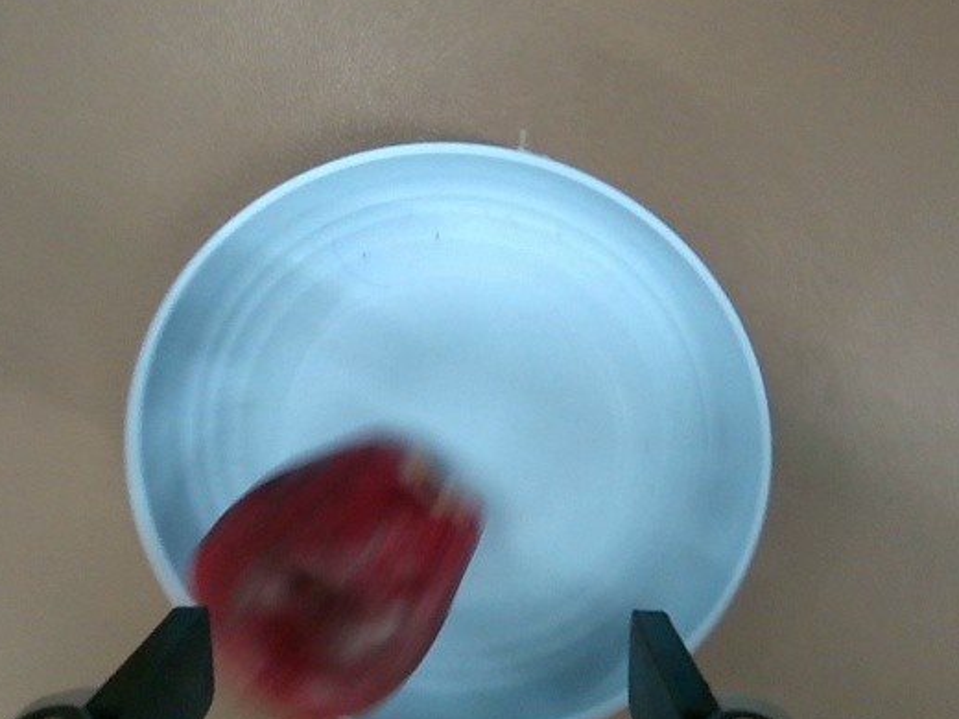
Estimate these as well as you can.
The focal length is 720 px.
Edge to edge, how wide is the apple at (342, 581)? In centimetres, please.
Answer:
~7.5 cm
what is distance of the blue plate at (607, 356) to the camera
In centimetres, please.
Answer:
~23.5 cm
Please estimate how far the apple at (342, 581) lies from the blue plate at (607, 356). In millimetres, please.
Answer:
~111 mm
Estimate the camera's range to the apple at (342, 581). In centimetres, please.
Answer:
~18.4 cm
